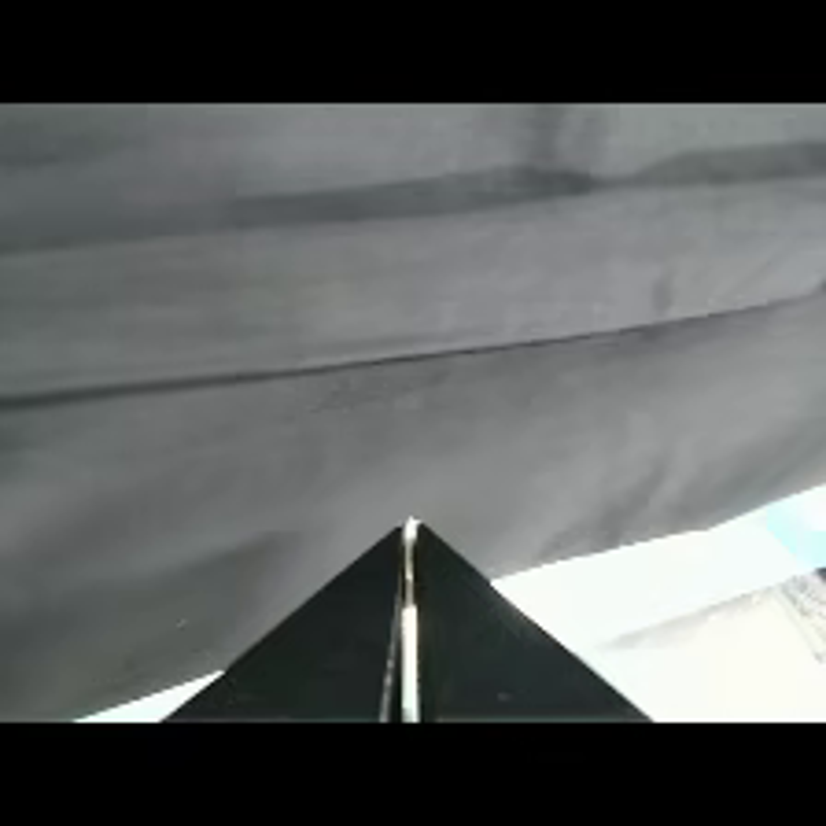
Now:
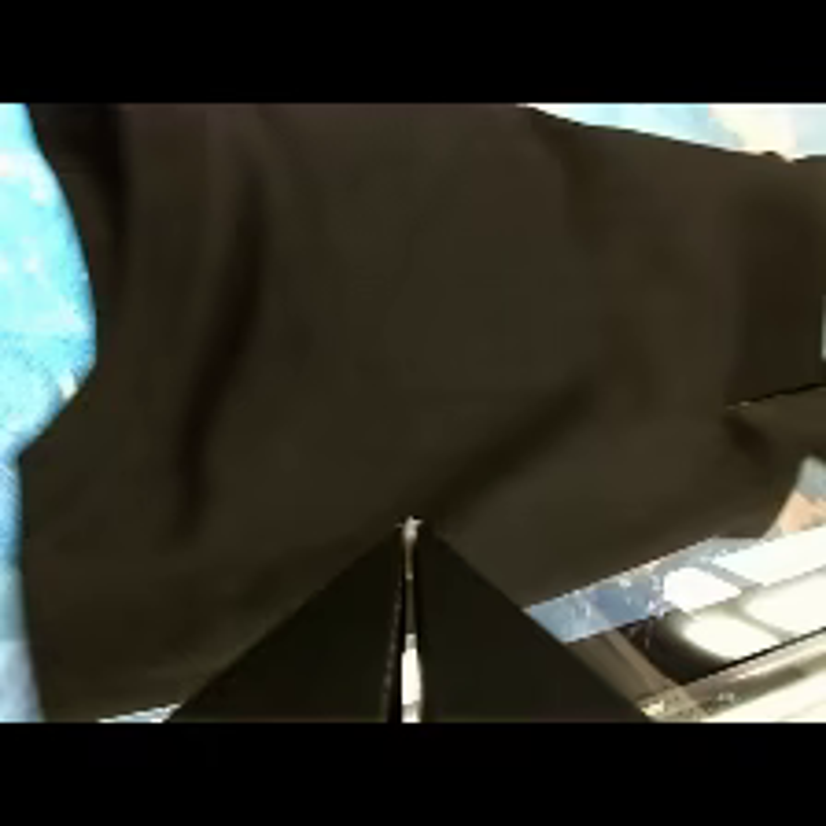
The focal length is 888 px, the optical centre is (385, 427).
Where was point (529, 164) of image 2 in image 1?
out of view
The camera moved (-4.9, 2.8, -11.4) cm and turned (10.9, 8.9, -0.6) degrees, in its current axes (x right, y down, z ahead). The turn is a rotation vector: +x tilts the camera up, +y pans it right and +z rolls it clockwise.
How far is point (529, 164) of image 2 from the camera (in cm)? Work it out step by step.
Match in image 1: out of view, so can't triangulate
Depth by eye ≈ 31.5 cm
